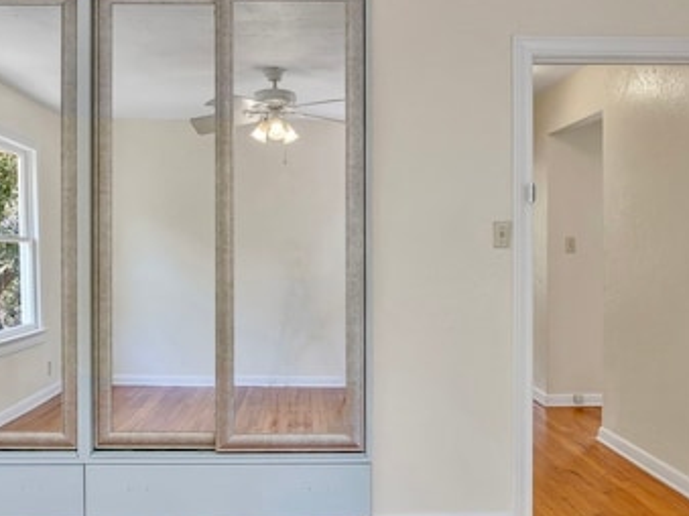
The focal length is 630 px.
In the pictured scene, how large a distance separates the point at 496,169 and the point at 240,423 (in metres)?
1.59

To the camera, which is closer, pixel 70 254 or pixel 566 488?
pixel 70 254

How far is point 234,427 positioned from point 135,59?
169 centimetres

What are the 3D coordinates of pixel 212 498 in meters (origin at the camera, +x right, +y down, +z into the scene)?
(-0.58, 1.04, 2.72)

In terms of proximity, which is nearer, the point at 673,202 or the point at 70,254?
the point at 70,254

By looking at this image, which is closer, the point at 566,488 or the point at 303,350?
the point at 303,350

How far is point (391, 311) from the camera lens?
9.14 ft

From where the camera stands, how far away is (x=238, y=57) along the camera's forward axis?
274 centimetres

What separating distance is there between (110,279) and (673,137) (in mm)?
2937

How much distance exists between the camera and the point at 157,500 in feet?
8.91

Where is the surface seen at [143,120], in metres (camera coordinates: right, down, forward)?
(-0.90, -0.61, 2.73)

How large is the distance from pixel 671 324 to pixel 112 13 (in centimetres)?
317

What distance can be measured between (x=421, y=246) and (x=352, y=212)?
34 centimetres

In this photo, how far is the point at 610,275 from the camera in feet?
13.3

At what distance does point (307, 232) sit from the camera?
2763mm

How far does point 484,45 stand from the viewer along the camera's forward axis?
9.19 feet

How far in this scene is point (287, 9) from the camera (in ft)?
9.02

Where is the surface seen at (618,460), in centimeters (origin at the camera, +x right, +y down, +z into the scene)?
(160, 119, 382)

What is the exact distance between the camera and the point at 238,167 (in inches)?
109

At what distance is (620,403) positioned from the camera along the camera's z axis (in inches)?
156

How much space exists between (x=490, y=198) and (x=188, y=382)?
1571mm
